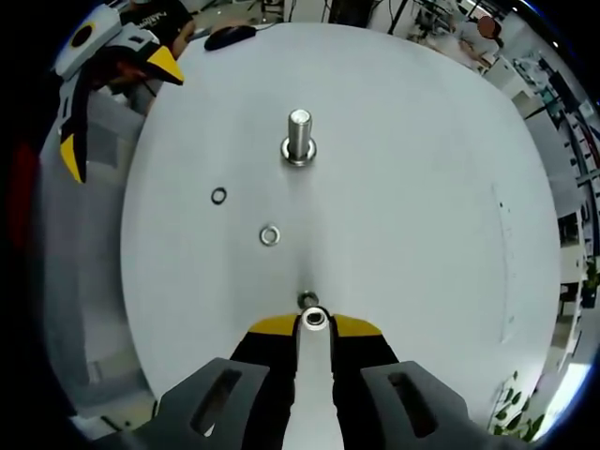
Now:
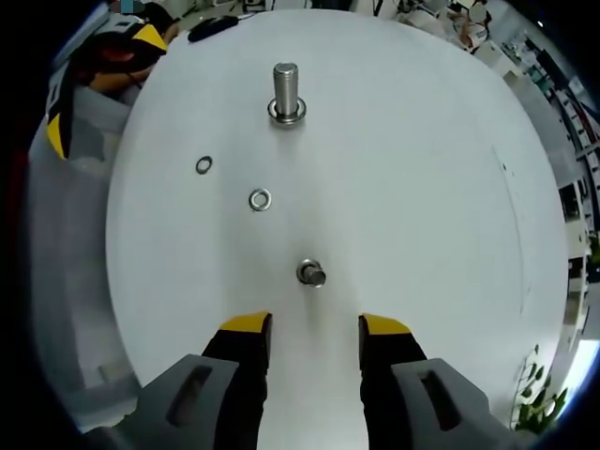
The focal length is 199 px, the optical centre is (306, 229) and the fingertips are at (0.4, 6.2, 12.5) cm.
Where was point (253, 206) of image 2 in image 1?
[263, 241]
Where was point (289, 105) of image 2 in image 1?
[301, 148]
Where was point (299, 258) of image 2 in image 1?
[301, 289]
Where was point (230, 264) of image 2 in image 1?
[240, 289]
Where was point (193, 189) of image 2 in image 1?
[207, 218]
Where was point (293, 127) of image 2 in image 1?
[304, 168]
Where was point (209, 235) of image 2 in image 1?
[222, 262]
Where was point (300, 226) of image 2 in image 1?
[303, 262]
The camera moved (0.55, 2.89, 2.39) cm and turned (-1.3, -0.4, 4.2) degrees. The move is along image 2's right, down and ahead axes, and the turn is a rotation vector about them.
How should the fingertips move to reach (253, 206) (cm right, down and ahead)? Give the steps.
Same point in image 1: (263, 241)
Lens distortion: small
Corrected for the turn = (263, 241) rotated by (1.3, 0.4, -4.2) degrees = (265, 240)
Parallax in y = 240 - 206 = 34 px
Pixels from centre = 240 - 229 = 11 px
Depth = (focal length * move down - pixels from centre * move ahead) / parallax = (199 * 2.89 - 11 * 2.39) / 34 = (575.11 - 26.29) / 34 = 548.82 / 34 = 16.1 cm
Right of the camera = (x - centre x) * depth / focal length = (253 - 306) * 16.1 / 199 = -4.3 cm
Down from the camera = (y - centre y) * depth / focal length = (206 - 229) * 16.1 / 199 = -1.9 cm
From the fingertips = (right, down, depth) - fingertips = (-4.3, -1.9, 16.1) - (0.4, 6.2, 12.5) = (-4.7, -8.1, 3.6) cm
Between the fingers? no
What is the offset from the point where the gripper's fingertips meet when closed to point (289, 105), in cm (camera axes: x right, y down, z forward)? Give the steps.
Same point in image 1: (301, 148)
Lens distortion: too large to triangulate
Depth ≈ 14.8 cm
Right of the camera ≈ -1.5 cm
Down from the camera ≈ -10.7 cm
From the fingertips = (right, down, depth) - fingertips = (-1.5, -10.7, 14.8) - (0.4, 6.2, 12.5) = (-1.9, -16.9, 2.3) cm
Between the fingers? no
